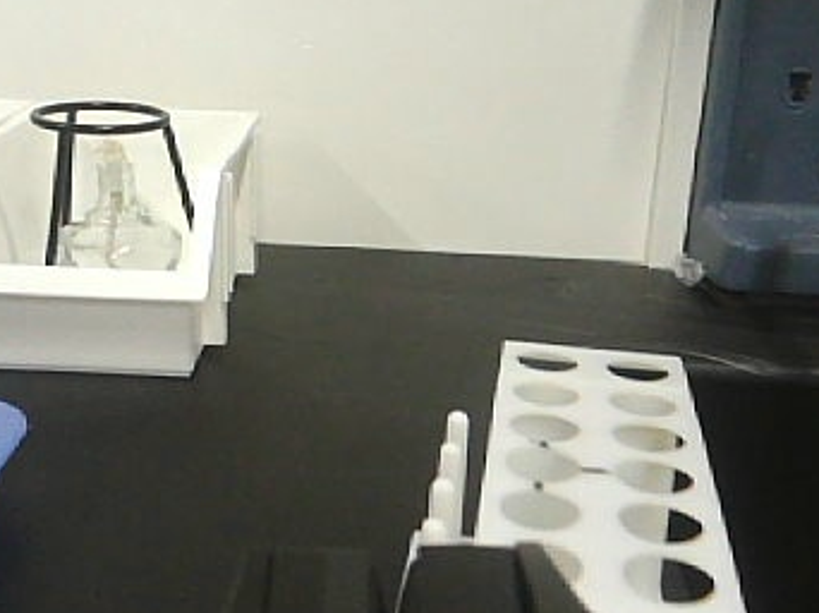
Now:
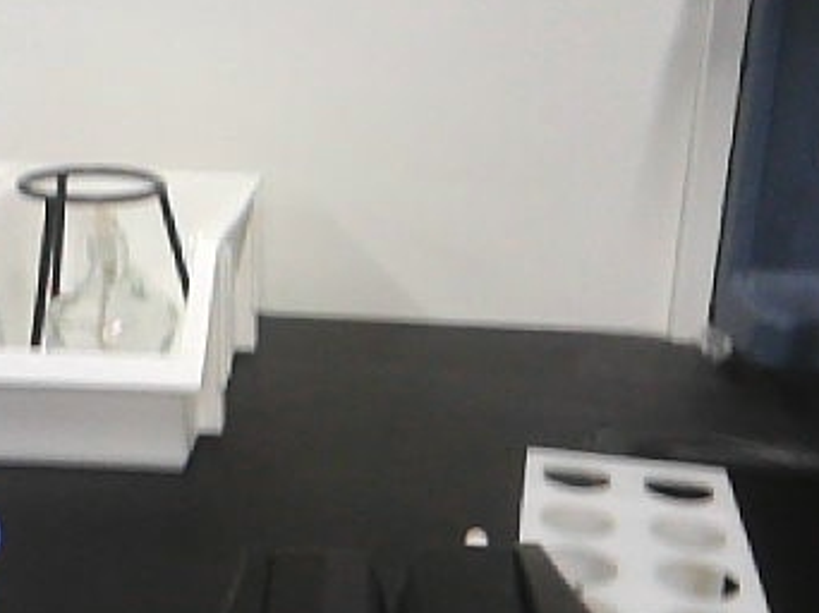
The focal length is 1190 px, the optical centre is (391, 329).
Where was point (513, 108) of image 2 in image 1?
[499, 49]
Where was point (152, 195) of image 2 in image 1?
[156, 127]
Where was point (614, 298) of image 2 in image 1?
[594, 231]
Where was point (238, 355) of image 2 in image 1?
[239, 277]
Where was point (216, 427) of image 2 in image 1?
[220, 339]
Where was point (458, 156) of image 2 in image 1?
[446, 95]
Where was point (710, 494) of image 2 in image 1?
[665, 377]
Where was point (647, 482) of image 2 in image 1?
[610, 367]
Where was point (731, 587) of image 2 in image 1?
[672, 443]
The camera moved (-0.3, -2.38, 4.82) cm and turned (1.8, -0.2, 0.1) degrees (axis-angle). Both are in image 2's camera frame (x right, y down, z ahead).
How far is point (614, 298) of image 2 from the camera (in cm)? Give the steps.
Match in image 1: (594, 231)
Lens distortion: small
Corrected for the turn = (594, 231) rotated by (-1.8, 0.2, -0.1) degrees = (598, 268)
Shift in y = 268 - 298 = -30 px
Pixels from centre = 268 - 329 = -61 px
Depth = (focal length × move down - pixels from centre × move ahead) / shift = (1190 × (-2.38) - (-61) × 4.82) / (-30) = (-2832.2 - (-294.02)) / (-30) = -2538.18 / (-30) = 84.6 cm
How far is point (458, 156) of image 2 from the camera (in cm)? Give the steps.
Match in image 1: (446, 95)
Lens distortion: small
Corrected for the turn = (446, 95) rotated by (-1.8, 0.2, -0.1) degrees = (449, 133)
Shift in y = 133 - 156 = -23 px
Pixels from centre = 133 - 329 = -196 px
Depth = (focal length × move down - pixels from centre × move ahead) / shift = (1190 × (-2.38) - (-196) × 4.82) / (-23) = (-2832.2 - (-944.72)) / (-23) = -1887.48 / (-23) = 82.1 cm
